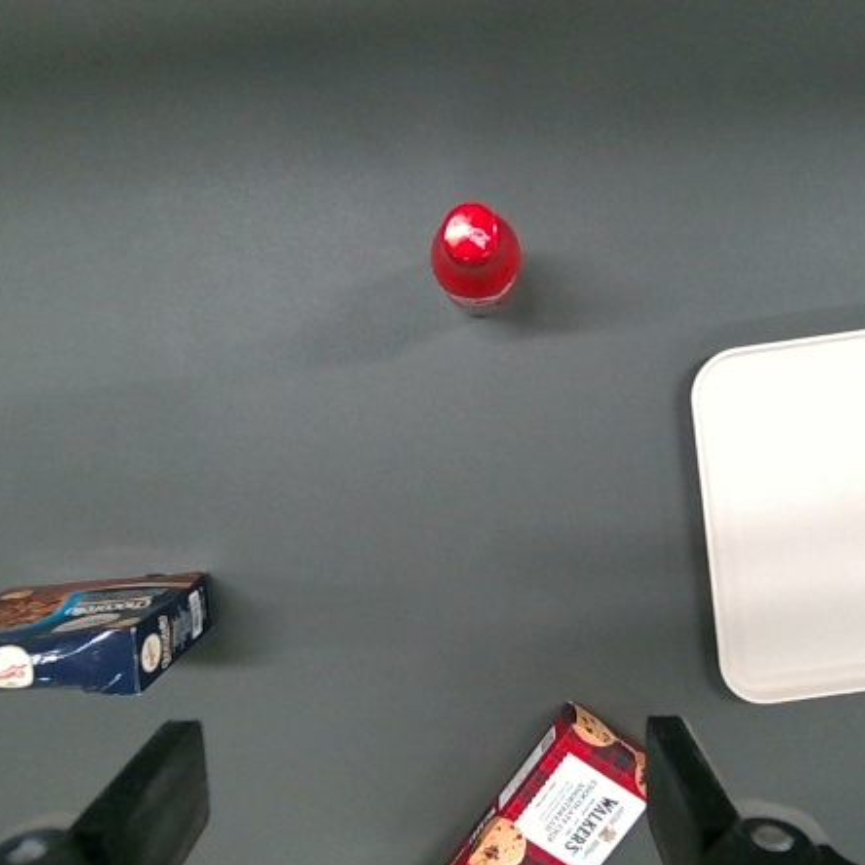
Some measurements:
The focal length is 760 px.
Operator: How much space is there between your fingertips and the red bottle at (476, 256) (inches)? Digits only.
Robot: 11.1
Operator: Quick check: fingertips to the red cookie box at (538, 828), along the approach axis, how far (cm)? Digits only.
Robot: 31.0
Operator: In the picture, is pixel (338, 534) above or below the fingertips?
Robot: above
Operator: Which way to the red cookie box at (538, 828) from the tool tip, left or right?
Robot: right
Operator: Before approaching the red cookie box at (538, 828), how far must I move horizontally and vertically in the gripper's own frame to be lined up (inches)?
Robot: 2.2 right, then 9.4 down
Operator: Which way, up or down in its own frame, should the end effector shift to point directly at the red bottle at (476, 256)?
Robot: up
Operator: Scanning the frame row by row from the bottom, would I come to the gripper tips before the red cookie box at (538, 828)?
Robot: no
